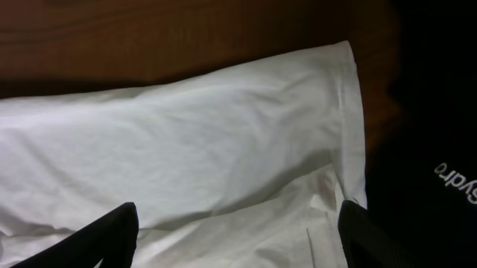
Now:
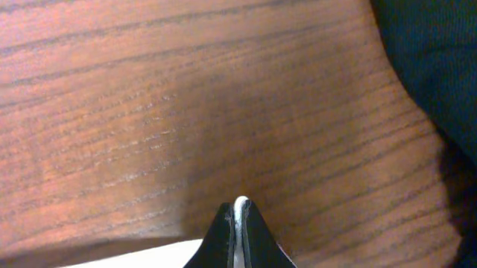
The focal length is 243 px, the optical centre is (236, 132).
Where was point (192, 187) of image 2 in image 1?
[282, 45]
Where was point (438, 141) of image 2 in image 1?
[402, 25]
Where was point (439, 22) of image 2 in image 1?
out of view
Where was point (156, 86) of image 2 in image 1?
out of view
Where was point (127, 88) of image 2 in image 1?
out of view
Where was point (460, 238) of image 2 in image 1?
[403, 69]
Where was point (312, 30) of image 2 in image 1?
out of view
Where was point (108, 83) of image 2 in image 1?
out of view
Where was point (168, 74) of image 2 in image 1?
out of view
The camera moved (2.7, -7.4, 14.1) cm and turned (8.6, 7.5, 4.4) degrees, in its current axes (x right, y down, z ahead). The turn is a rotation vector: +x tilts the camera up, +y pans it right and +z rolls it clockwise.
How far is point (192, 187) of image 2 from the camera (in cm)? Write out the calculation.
In image 1: (282, 45)
Lens distortion: small
Without the rotation = (282, 45) rotated by (-8.6, -7.5, -4.4) degrees = (243, 83)
Disparity in y = 83 − 187 = -104 px
Pixels from centre = 83 − 132 = -49 px
Depth = (focal length × move down − pixels from centre × move ahead) ÷ disparity = (243 × (-7.4) − (-49) × 14.1) ÷ (-104) = (-1798.2 − (-690.9)) ÷ (-104) = -1107.3 ÷ (-104) = 10.6 cm
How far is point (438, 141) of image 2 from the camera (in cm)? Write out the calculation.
In image 1: (402, 25)
Lens distortion: small
Without the rotation = (402, 25) rotated by (-8.6, -7.5, -4.4) degrees = (346, 62)
Disparity in x = 346 − 438 = -92 px
Pixels from centre = 346 − 236 = 110 px
Depth = (focal length × move right − pixels from centre × move ahead) ÷ disparity = (243 × 2.7 − 110 × 14.1) ÷ (-92) = (656.1 − 1551) ÷ (-92) = -894.9 ÷ (-92) = 9.7 cm
